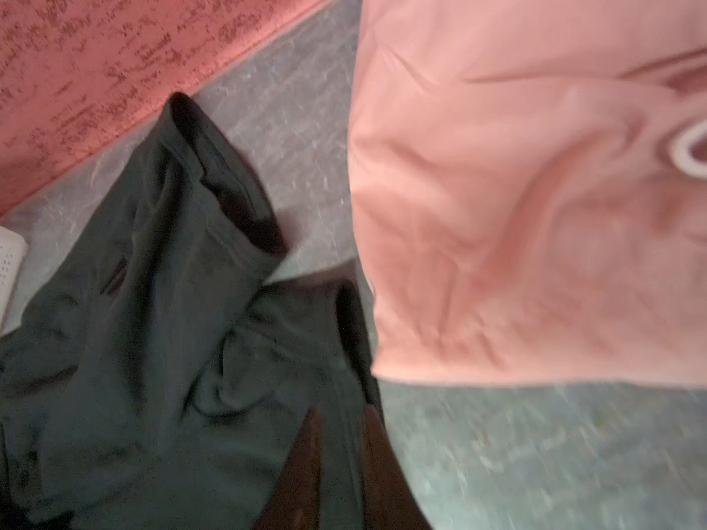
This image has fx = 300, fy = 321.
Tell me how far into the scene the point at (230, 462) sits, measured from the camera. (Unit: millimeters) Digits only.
228
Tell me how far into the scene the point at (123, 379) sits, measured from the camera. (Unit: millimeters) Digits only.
269
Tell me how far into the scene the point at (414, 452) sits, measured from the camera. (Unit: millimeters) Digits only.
196
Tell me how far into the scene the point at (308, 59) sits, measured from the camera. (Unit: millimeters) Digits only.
287
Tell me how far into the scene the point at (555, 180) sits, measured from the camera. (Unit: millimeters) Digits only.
154
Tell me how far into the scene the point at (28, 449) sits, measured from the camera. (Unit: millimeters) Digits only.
306
